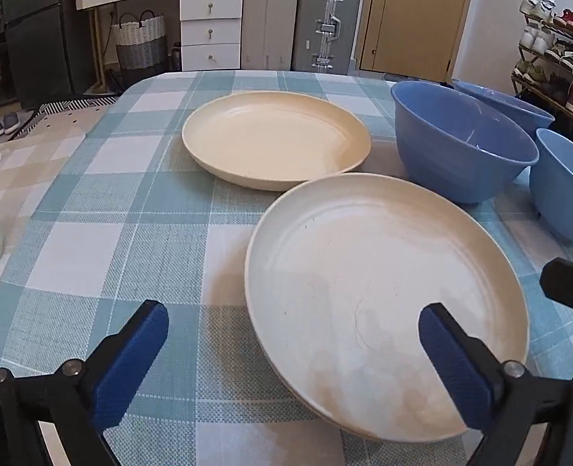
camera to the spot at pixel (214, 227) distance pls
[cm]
Somewhere near 27.3 cm.
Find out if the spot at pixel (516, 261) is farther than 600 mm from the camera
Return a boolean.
False
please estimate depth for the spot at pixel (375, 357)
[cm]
Close to 18.4 cm.
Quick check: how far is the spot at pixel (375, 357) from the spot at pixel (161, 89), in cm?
I'd say 58.7 cm.
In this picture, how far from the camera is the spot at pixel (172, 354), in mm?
The spot at pixel (172, 354) sits about 182 mm away.
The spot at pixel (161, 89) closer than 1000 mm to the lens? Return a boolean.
True
